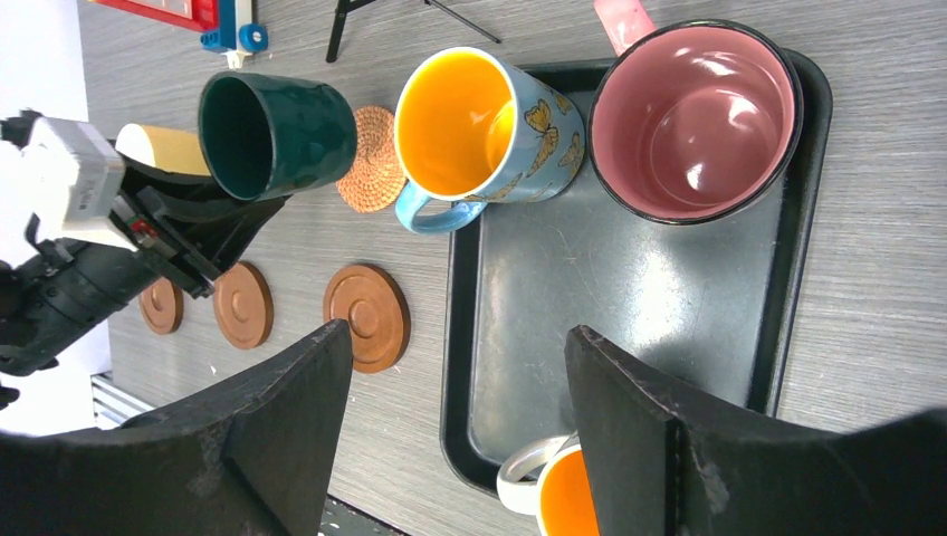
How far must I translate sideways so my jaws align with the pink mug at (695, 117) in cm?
right by 14.8
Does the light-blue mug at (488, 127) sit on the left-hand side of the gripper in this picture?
No.
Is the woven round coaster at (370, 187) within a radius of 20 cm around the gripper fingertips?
No.
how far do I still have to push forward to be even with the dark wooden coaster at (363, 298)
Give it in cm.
20.8
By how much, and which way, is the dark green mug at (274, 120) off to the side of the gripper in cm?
left by 12.4
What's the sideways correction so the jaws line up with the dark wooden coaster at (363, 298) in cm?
left by 10.0
